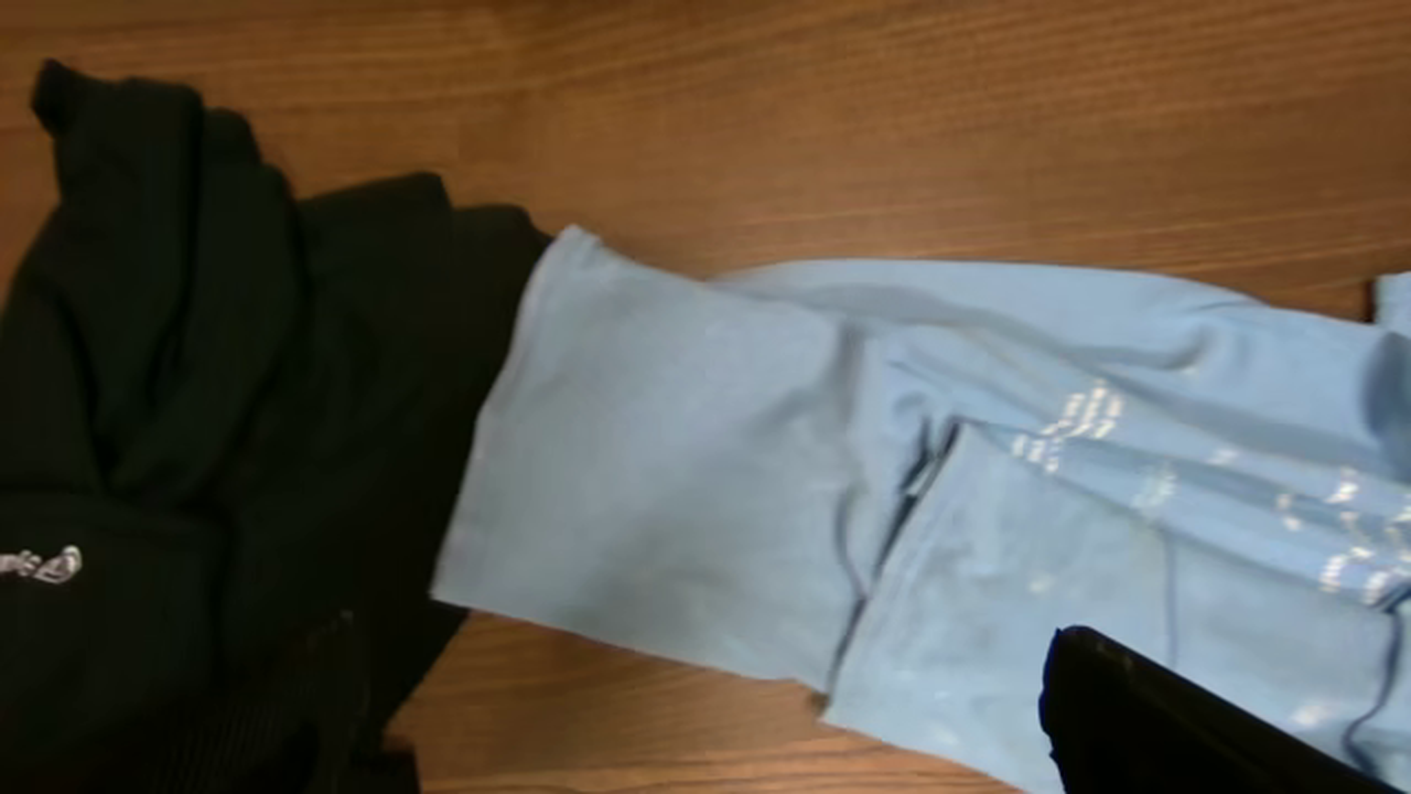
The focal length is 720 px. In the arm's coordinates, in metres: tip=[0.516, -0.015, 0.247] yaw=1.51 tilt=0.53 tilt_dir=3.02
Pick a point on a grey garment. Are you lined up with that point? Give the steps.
Grey garment: at (841, 470)
Where the gripper would land: (682, 507)
Offset right in the image ≈ 0.077 m
Offset up in the image ≈ 0.019 m
Image right, in the arm's axes = (cos(yaw), sin(yaw)) = (cos(1.51), sin(1.51)) = (0.061, 0.998)
Image up, in the arm's axes = (-sin(yaw), cos(yaw)) = (-0.998, 0.061)
Move = offset right * image right + offset up * image up = 0.077 * (0.061, 0.998) + 0.019 * (-0.998, 0.061) = (-0.014, 0.078) m
Goal = tip + move = (0.516, -0.015) + (-0.014, 0.078) = (0.502, 0.063) m
Distance to move = sqrt((-0.014)^2 + 0.078^2) = 0.079 m
Lined up (within 0.02 m)? 0.079 >= 0.02, so no
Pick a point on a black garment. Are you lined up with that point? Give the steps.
Black garment: at (256, 338)
Where the gripper would land: (682, 507)
Offset right in the image ≈ -0.194 m
Offset up in the image ≈ 0.075 m
Image right, in the arm's axes = (cos(yaw), sin(yaw)) = (cos(1.51), sin(1.51)) = (0.061, 0.998)
Image up, in the arm's axes = (-sin(yaw), cos(yaw)) = (-0.998, 0.061)
Move = offset right * image right + offset up * image up = -0.194 * (0.061, 0.998) + 0.075 * (-0.998, 0.061) = (-0.087, -0.189) m
Goal = tip + move = (0.516, -0.015) + (-0.087, -0.189) = (0.429, -0.204) m
Distance to move = sqrt((-0.087)^2 + (-0.189)^2) = 0.208 m
Lined up (within 0.02 m)? 0.208 >= 0.02, so no
